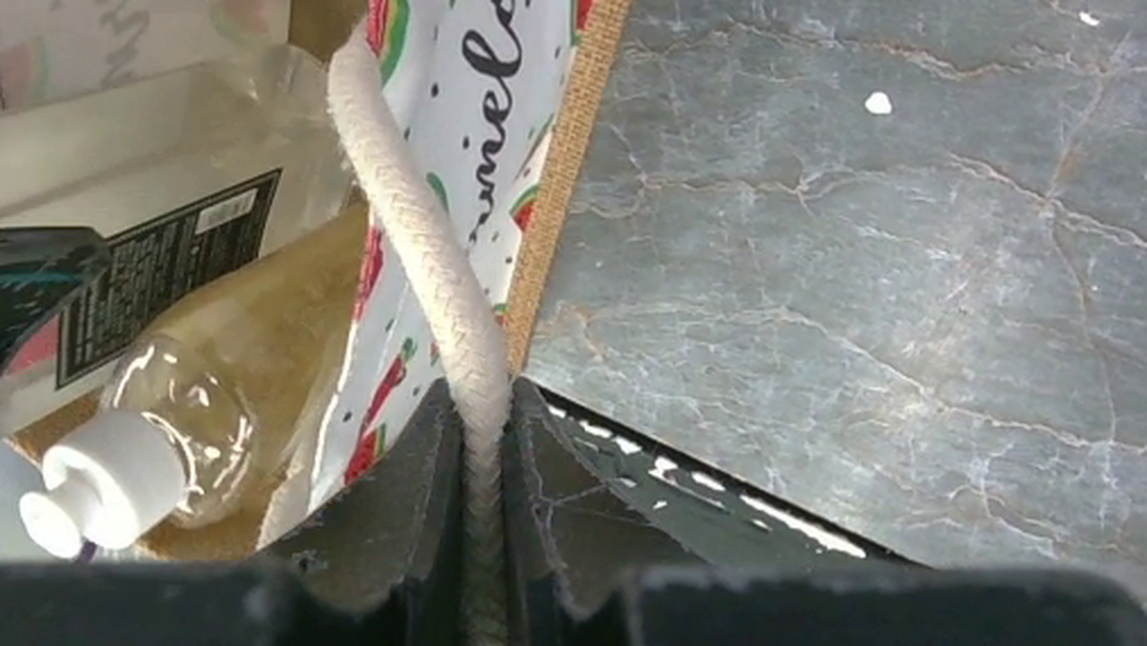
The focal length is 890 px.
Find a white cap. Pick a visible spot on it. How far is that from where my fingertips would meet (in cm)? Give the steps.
Where the fingertips would meet: pixel (483, 409), depth ~ 14.9 cm
White cap: pixel (114, 477), depth ~ 19.8 cm
Ahead = object depth - fingertip depth = 19.8 - 14.9 = 4.9 cm
Right of the fingertips ~ -8.4 cm
Down from the fingertips ~ 2.1 cm
Straight-line distance = sqrt(ahead**2 + right**2 + down**2) = sqrt(4.9**2 + (-8.4)**2 + 2.1**2) = 9.9 cm
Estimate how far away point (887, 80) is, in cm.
26.0
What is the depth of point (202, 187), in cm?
24.0
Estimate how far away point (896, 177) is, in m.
0.270
